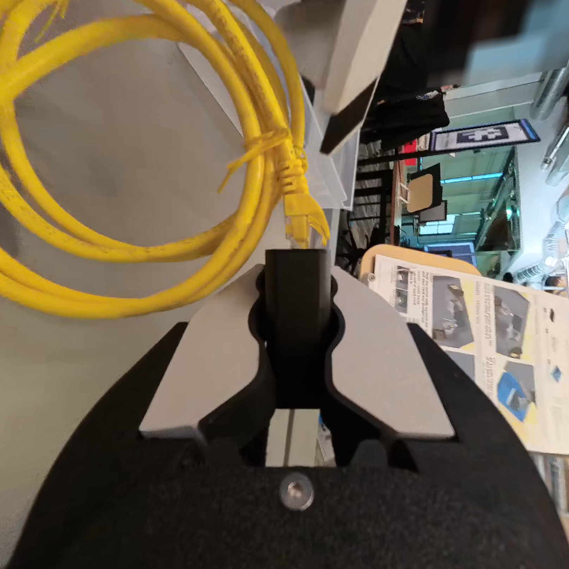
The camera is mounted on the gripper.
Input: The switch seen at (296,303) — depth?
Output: 89 millimeters.
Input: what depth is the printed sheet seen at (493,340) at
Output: 471 millimeters.
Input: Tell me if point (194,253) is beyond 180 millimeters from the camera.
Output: No.
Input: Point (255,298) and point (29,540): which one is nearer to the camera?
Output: Point (29,540).
